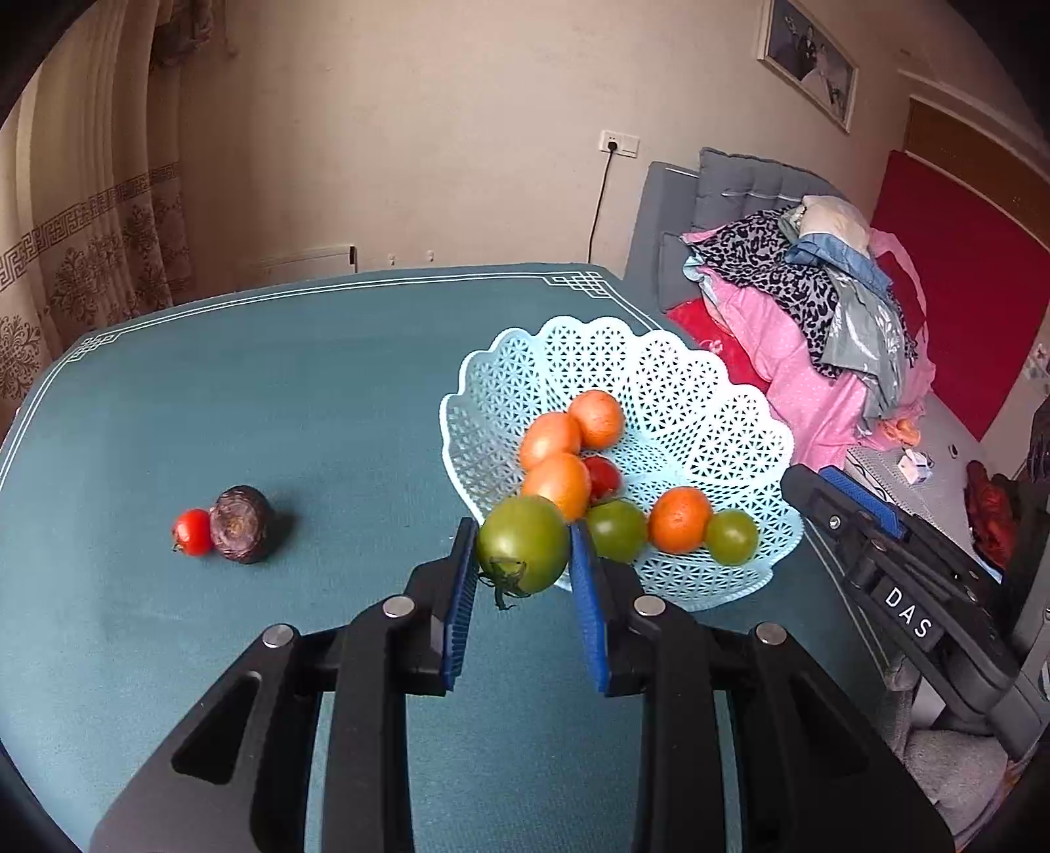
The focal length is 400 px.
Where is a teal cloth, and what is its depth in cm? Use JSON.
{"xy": [296, 394], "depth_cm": 27.8}
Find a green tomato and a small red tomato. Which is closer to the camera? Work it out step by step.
Green tomato: pixel (524, 545), depth ≈ 10.8 cm
Small red tomato: pixel (602, 476), depth ≈ 22.5 cm
Comparison: 10.8 < 22.5
Closer: green tomato
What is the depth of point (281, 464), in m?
0.231
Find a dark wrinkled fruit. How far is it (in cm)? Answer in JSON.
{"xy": [241, 523], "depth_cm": 17.3}
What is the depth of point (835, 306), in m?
0.861
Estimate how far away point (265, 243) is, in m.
1.047
